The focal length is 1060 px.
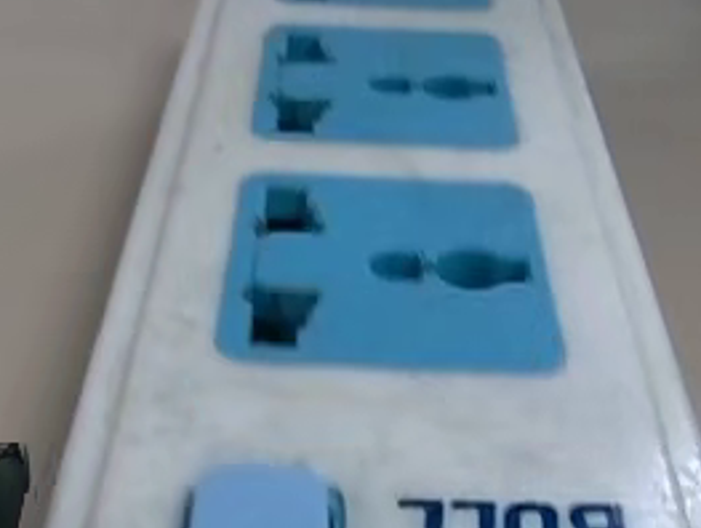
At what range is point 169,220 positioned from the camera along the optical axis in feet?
0.38

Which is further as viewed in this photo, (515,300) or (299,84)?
(299,84)

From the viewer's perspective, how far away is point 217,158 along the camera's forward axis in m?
0.13

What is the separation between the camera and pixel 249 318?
103mm

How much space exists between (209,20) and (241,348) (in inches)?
2.95

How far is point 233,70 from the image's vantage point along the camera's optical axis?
0.476ft

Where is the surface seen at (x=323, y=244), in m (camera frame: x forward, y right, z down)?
(0.112, -0.003, -0.002)

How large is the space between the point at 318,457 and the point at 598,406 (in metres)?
0.03

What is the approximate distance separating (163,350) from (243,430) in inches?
0.53

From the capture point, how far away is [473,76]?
0.14m

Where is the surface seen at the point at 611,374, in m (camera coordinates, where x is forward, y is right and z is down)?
(0.098, 0.024, 0.010)

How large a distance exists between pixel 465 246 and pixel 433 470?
3.2 centimetres

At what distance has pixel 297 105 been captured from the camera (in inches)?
5.49

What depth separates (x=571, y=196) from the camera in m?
0.12

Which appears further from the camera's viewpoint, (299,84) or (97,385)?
(299,84)

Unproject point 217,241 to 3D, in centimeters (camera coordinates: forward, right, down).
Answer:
(11.2, -1.4, -0.2)

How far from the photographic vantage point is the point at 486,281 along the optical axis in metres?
0.11

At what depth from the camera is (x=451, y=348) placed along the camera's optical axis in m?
0.10

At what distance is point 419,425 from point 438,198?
0.118 feet
